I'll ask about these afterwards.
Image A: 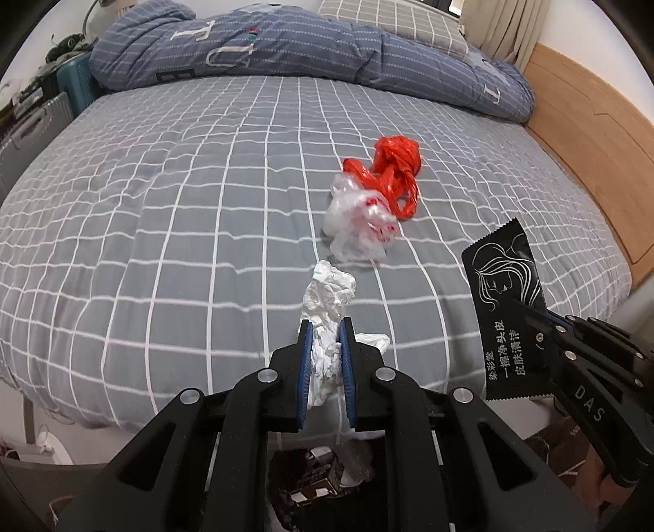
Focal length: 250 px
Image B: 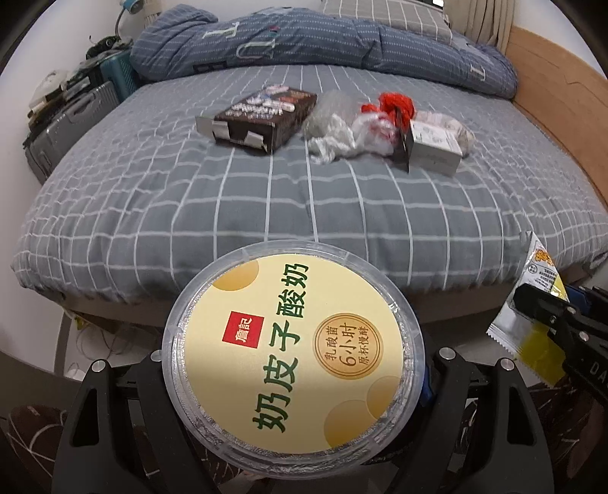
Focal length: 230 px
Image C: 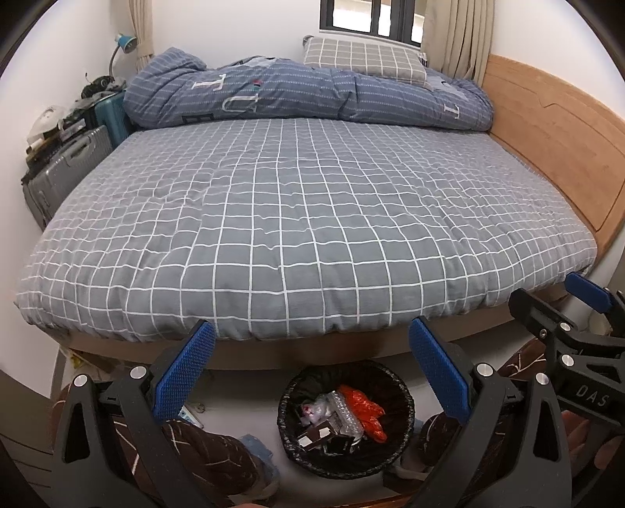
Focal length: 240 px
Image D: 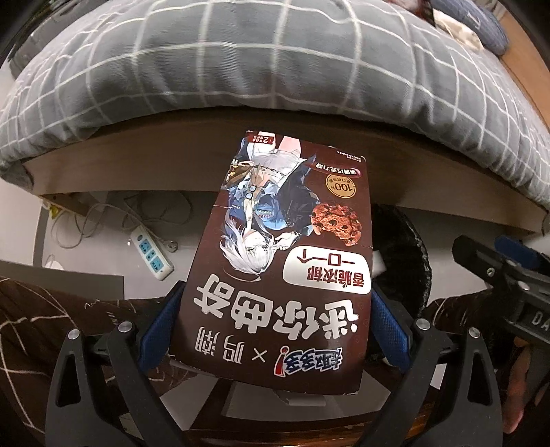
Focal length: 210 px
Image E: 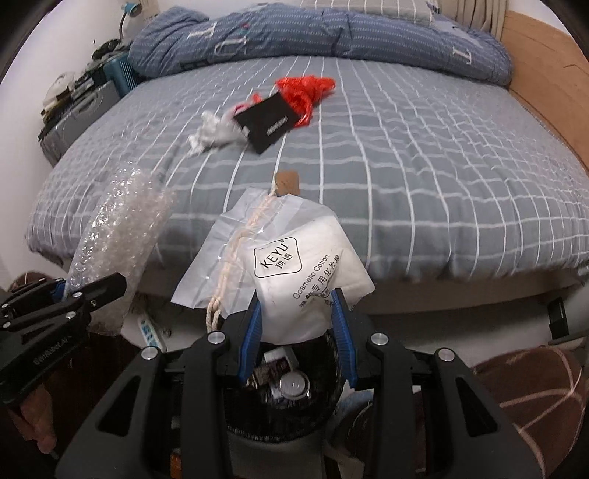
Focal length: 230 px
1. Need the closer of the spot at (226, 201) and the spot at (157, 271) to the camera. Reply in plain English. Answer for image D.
The nearer one is the spot at (226, 201).
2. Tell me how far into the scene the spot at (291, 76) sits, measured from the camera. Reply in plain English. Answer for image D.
Close to 105 mm.
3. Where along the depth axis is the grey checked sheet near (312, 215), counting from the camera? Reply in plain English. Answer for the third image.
The depth is 406 mm.
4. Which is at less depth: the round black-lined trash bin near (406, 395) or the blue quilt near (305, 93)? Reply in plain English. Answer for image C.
That would be the round black-lined trash bin.
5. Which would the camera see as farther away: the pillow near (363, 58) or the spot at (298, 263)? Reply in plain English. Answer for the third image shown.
My answer is the pillow near (363, 58).
